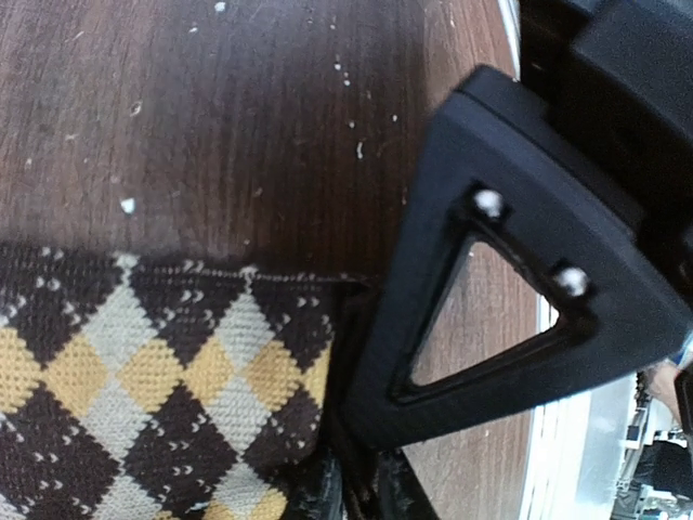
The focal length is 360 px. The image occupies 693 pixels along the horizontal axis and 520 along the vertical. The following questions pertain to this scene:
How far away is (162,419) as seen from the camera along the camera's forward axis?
0.061m

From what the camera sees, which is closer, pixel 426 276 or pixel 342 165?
pixel 426 276

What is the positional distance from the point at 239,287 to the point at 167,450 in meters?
0.038

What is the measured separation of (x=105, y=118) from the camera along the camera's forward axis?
0.202 feet

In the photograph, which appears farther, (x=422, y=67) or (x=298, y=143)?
(x=422, y=67)

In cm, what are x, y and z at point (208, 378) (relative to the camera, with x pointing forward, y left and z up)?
(6.9, 3.0, -2.2)

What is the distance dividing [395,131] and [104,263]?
3.90 inches

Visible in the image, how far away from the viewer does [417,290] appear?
2.87 inches

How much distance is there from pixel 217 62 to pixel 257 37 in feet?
0.053

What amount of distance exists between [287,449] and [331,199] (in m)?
0.067

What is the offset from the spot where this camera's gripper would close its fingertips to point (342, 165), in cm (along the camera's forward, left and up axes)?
(1.1, 0.5, 8.4)

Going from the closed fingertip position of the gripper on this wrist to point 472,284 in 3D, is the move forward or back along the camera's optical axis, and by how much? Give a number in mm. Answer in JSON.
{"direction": "forward", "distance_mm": 53}

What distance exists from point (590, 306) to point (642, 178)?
0.023 metres

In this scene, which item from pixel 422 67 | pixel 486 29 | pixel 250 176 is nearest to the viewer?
pixel 250 176

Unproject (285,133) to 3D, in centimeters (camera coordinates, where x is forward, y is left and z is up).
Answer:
(9.2, 1.9, 3.7)

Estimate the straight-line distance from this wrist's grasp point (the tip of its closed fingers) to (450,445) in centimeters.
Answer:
5.9

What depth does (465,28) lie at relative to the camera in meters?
0.163

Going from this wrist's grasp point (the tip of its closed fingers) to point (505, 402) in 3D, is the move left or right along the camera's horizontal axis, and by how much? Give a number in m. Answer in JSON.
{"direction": "right", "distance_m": 0.029}

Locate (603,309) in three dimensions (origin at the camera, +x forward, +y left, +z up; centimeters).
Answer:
(5.1, -4.2, -0.6)

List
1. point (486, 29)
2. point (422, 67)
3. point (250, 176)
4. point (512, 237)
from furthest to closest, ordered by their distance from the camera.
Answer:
point (486, 29), point (422, 67), point (250, 176), point (512, 237)

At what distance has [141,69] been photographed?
6.6 cm

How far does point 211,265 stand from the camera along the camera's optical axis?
78 millimetres

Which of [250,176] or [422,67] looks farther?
[422,67]

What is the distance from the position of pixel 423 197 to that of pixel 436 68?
10.7cm

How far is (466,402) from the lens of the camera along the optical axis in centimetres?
7.0

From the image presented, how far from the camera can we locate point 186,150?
0.074m

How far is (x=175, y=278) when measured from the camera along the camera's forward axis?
0.223 ft
